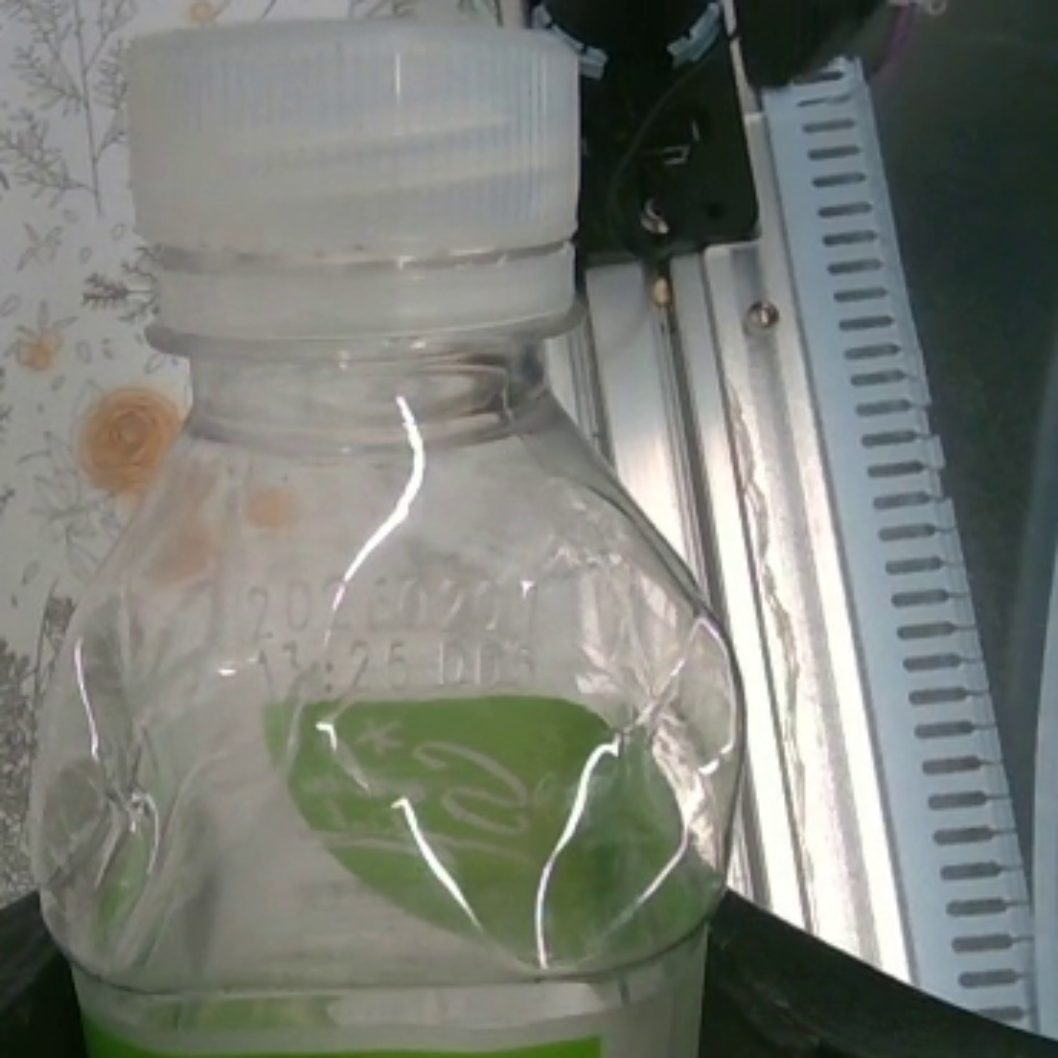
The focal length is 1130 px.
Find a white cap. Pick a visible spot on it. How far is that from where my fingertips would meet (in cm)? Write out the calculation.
Where the fingertips would meet: pixel (401, 828), depth: about 14.9 cm
White cap: pixel (360, 179), depth: about 7.0 cm
Ahead = object depth - fingertip depth = 7.0 - 14.9 = -7.9 cm
Right of the fingertips: about -0.3 cm
Down from the fingertips: about -5.0 cm
Total distance = sqrt(ahead^2 + right^2 + down^2) = sqrt((-7.9)^2 + (-0.3)^2 + (-5.0)^2) = 9.4 cm
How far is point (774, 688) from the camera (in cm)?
36.6
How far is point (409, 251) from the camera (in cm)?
7.2
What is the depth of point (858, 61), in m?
0.409
